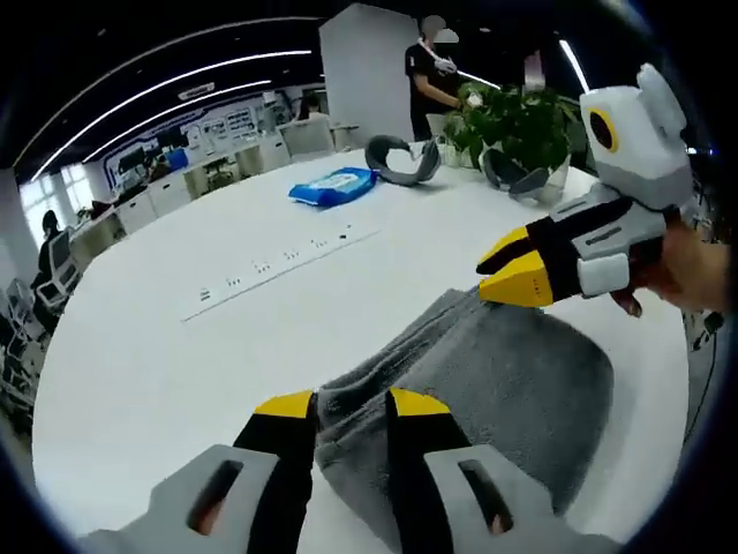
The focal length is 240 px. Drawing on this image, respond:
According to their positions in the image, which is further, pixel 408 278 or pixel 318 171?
pixel 318 171

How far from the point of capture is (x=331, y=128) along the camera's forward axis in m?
1.808

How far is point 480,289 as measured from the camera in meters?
0.143

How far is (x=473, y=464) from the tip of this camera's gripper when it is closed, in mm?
81

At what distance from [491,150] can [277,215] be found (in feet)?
1.704

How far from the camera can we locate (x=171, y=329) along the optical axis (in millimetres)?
216

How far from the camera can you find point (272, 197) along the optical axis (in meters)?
0.512

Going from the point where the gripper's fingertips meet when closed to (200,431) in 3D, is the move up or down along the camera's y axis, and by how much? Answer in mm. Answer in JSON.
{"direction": "down", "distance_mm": 67}

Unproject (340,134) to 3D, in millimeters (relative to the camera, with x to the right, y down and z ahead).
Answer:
(-243, -1700, 2483)

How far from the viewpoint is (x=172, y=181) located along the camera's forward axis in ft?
5.361

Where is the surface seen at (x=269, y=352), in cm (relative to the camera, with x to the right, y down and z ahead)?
(-8.0, 6.2, 19.5)

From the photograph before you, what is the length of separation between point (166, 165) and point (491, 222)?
3512 mm

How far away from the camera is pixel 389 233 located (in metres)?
0.338

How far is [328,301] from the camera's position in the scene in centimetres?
24.1

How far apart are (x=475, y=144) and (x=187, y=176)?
254.3 centimetres

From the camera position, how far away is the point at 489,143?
18.52 inches

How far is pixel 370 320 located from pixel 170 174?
305.8cm

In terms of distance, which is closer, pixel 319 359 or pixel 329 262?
pixel 319 359

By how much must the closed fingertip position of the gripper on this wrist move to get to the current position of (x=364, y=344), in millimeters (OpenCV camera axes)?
(5, 3, 74)

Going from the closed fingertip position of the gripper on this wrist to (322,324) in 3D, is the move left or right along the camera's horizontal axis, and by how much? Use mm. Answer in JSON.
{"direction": "left", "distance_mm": 33}

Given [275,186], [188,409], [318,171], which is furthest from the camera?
[318,171]

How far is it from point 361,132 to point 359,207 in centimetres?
305.1

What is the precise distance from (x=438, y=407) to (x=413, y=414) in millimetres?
12

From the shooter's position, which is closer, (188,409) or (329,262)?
(188,409)

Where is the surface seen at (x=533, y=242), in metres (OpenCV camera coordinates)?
(0.113, -0.025, 0.130)

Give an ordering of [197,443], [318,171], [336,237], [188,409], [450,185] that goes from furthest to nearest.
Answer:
[318,171], [450,185], [336,237], [188,409], [197,443]

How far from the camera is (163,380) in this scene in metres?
0.164
